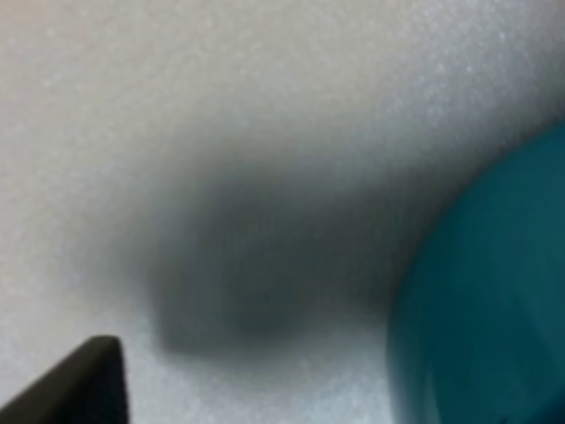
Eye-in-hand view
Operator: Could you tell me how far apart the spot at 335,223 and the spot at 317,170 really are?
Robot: 0.012 m
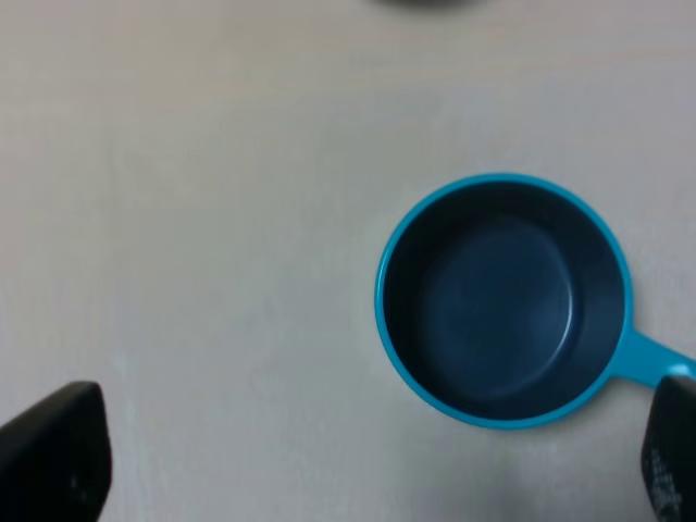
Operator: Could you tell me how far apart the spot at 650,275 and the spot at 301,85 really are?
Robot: 0.206 m
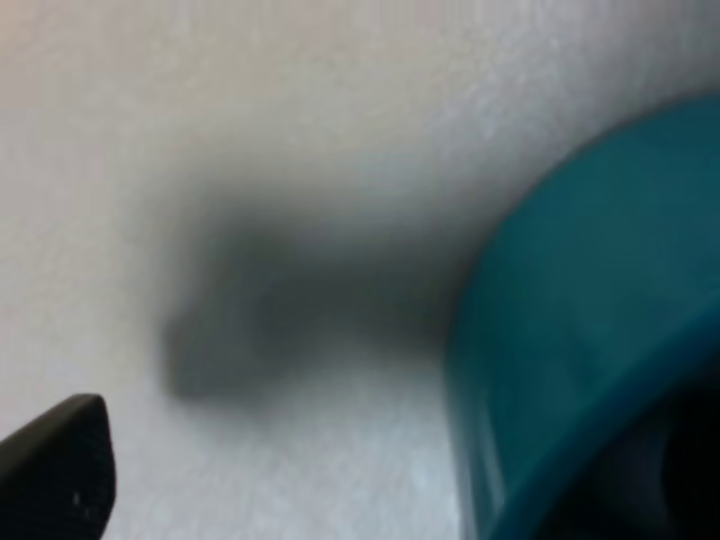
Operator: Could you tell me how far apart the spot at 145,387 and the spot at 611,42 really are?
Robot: 0.116 m
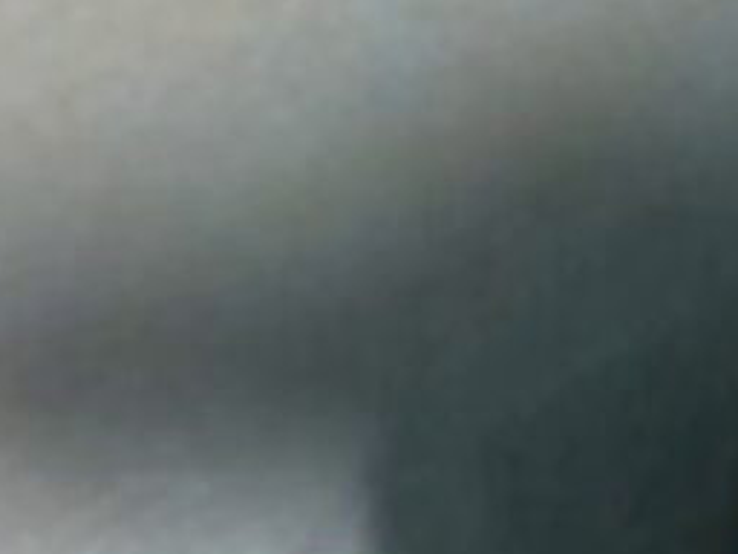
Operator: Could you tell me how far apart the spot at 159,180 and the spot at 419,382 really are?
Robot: 0.024 m
